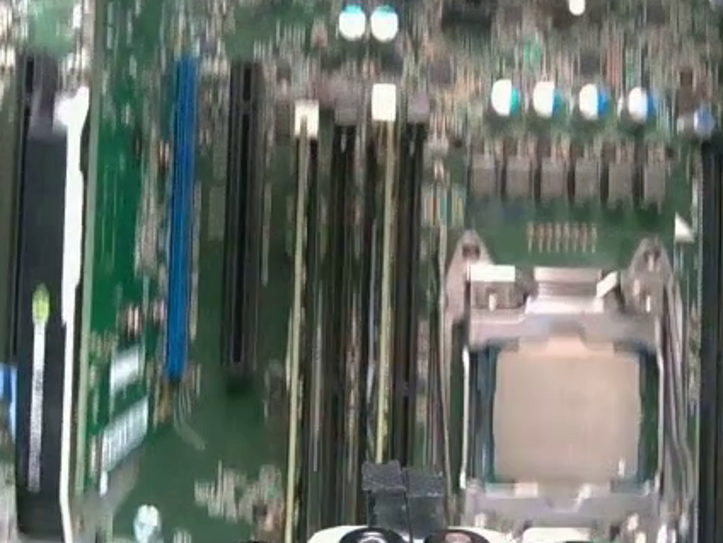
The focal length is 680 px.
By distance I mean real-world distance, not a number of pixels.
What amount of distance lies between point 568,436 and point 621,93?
4.14 inches

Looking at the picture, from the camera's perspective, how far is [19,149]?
18.9 centimetres

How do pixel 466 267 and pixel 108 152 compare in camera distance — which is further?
pixel 466 267

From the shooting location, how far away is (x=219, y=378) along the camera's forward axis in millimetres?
202

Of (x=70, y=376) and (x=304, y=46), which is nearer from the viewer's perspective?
(x=70, y=376)

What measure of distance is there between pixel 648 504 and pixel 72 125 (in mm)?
187

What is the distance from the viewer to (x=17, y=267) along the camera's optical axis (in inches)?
7.64

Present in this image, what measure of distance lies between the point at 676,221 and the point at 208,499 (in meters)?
0.164

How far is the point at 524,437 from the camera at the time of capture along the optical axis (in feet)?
0.655

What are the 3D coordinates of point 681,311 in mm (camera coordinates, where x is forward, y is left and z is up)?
(207, -98, -12)

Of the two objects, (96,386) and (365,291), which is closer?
(96,386)

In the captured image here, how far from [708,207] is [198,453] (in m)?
0.172

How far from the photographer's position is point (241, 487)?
7.98 inches

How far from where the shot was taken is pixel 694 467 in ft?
0.679

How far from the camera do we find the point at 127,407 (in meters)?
0.155

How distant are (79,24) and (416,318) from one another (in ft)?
0.438

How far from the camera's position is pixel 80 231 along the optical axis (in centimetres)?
13.0

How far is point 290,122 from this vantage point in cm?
20.0

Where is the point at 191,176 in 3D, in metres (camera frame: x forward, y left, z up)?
(0.198, 0.050, 0.028)

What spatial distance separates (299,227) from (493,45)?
0.269 feet

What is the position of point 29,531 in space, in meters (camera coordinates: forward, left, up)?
(0.134, 0.065, -0.051)
